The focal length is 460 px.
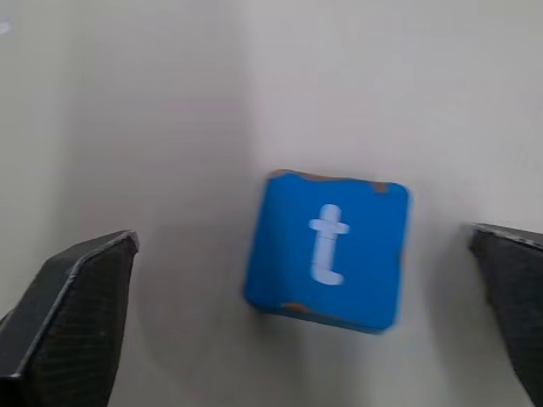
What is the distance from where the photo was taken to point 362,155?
11.5 cm

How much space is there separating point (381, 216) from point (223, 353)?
0.145 feet

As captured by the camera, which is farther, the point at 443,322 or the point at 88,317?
the point at 443,322

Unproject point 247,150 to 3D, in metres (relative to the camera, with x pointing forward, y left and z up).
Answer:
(0.117, 0.006, 0.014)

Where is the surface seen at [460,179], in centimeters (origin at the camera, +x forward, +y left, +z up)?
(11.1, -4.4, 0.6)

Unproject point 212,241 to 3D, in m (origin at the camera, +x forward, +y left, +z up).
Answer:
(0.107, 0.014, -0.009)

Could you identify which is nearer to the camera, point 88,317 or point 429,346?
point 88,317

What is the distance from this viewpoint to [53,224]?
0.111 m

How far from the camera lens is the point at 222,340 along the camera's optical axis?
0.098 metres

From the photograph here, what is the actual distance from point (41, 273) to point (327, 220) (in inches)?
2.19

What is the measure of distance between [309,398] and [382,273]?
0.030 meters

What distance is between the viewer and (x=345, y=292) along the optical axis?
0.091 m

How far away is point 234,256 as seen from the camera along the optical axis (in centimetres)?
10.6

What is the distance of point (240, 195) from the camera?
112 millimetres

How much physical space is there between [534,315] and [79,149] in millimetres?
109

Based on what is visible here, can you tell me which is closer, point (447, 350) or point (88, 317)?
point (88, 317)

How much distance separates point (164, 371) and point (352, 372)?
0.130 ft

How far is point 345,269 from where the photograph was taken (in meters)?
0.093

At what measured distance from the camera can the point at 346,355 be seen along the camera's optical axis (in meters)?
0.097

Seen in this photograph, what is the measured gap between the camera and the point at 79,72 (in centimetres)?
12.8

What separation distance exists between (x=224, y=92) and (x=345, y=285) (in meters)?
0.063
